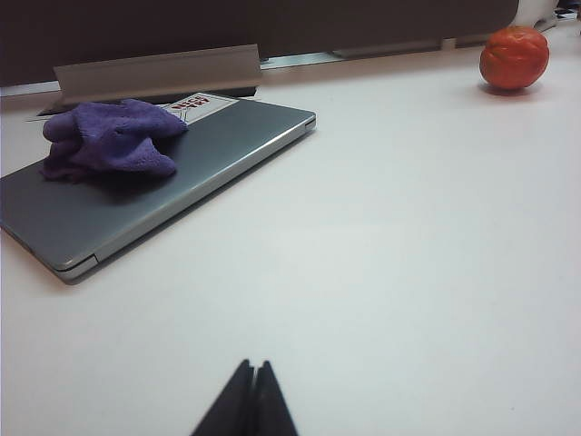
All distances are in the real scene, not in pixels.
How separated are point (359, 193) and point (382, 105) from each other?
0.213 m

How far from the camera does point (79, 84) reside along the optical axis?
746mm

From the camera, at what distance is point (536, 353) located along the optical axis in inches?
9.09

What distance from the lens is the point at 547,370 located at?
0.222 metres

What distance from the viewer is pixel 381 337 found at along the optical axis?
0.825 ft

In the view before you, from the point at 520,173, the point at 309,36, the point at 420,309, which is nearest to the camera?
the point at 420,309

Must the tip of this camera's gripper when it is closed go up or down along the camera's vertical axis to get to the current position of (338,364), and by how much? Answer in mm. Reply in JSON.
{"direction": "down", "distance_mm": 49}

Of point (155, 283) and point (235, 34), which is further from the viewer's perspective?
point (235, 34)

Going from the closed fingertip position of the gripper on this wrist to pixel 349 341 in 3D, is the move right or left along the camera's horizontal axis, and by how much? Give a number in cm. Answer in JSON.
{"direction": "right", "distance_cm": 4.1}

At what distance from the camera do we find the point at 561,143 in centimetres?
41.2

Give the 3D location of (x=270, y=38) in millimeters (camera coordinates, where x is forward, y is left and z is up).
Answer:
(707, 44, 304)

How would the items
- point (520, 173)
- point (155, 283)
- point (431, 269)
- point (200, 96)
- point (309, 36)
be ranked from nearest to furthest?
point (431, 269), point (155, 283), point (520, 173), point (200, 96), point (309, 36)

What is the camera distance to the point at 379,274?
294 mm

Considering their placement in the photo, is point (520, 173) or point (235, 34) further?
point (235, 34)

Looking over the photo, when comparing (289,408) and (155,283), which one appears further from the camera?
(155,283)

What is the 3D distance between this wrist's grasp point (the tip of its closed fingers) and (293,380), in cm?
15.1

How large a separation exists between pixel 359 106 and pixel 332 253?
0.979 ft

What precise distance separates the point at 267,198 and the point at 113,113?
0.585ft

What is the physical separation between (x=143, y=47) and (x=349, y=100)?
39.7 centimetres

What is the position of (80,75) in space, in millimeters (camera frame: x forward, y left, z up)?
(736, 382, 250)

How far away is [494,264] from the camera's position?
0.289 meters

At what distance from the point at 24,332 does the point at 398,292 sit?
262 mm

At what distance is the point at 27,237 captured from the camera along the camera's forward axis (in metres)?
0.351

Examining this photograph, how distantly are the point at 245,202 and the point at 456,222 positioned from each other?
0.616 ft

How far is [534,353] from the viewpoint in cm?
23.1

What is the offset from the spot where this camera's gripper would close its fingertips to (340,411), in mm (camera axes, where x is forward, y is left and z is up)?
(122, -33, -65)

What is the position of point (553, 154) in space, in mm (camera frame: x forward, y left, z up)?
(396, -246, 59)
